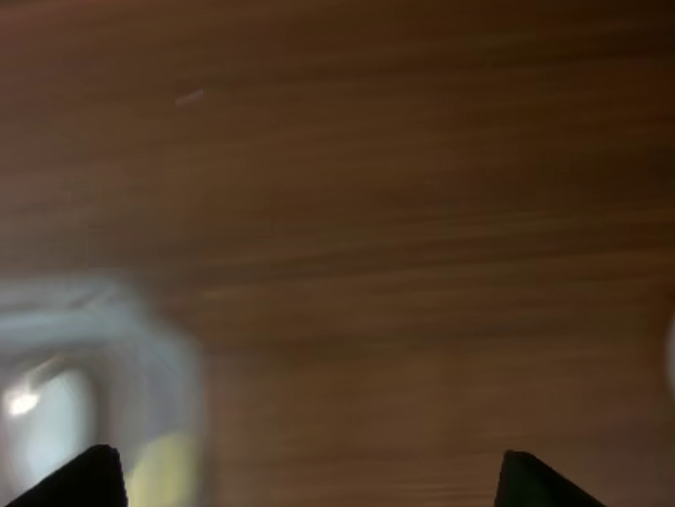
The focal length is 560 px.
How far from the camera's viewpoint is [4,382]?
31.3 cm

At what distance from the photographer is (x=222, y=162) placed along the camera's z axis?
13.58 inches

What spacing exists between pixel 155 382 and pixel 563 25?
0.323 metres

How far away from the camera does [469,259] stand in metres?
0.316

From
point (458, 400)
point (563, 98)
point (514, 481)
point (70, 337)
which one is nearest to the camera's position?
point (514, 481)

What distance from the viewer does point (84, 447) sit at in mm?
300

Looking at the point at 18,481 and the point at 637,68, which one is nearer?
the point at 18,481

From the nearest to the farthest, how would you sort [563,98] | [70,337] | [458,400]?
[458,400] < [70,337] < [563,98]

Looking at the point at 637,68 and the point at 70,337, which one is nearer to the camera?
the point at 70,337

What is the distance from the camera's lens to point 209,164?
346 millimetres

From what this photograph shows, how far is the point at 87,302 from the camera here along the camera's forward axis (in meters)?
0.325

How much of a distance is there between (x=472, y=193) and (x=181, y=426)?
8.20 inches

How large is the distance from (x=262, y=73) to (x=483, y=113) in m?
0.139

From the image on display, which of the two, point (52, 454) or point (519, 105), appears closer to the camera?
point (52, 454)

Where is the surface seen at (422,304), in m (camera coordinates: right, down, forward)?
(0.046, 0.028, 0.310)

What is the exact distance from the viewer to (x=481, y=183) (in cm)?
32.8

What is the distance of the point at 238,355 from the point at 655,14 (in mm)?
320

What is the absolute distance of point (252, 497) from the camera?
0.944 ft

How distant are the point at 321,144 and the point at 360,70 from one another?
56 millimetres

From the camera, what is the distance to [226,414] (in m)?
0.301

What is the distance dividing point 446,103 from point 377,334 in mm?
146

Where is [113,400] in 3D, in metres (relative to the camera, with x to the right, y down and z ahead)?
(-0.125, 0.082, 0.306)

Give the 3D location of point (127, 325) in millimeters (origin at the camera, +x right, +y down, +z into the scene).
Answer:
(-122, 42, 319)
